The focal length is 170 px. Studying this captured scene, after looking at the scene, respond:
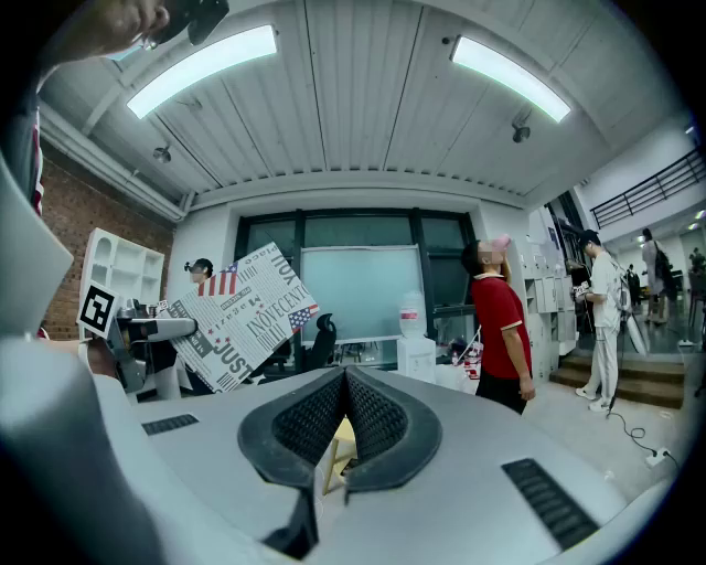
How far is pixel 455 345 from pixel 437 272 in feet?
3.823

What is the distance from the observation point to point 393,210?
2.296m

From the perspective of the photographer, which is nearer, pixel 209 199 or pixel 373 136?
pixel 373 136

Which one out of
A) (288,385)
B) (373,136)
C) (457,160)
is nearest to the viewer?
(288,385)

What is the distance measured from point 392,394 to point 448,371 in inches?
86.08

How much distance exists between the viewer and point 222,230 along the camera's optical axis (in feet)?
6.060

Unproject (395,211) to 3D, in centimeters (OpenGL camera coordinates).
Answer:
(66.8, 104.7, -230.2)

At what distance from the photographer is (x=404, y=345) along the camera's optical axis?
4.760 feet

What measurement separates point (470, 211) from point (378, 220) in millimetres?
1524

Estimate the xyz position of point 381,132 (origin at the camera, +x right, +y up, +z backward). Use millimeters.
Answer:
(320, 1539, -1366)

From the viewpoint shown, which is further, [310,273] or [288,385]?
[310,273]

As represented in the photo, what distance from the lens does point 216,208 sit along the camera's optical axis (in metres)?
1.896

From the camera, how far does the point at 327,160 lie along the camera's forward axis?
172.6cm

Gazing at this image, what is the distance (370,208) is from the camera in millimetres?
2272

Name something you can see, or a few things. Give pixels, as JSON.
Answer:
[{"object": "printed book", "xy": [237, 315]}]

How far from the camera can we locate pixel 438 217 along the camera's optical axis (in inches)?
94.11

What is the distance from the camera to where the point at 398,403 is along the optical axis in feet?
0.236

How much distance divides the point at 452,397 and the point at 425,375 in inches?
65.18
